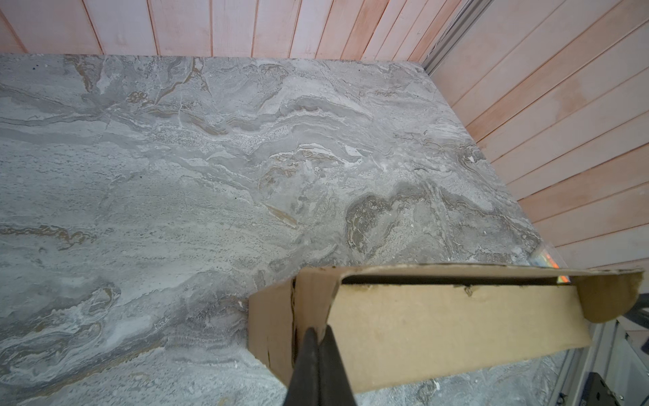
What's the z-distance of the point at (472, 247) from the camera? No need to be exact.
44 centimetres
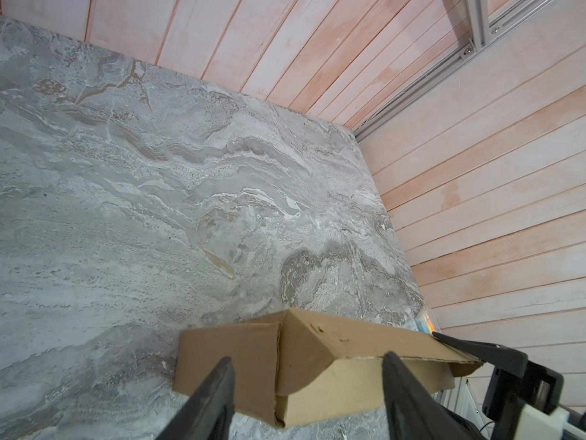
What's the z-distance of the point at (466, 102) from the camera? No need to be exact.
65 centimetres
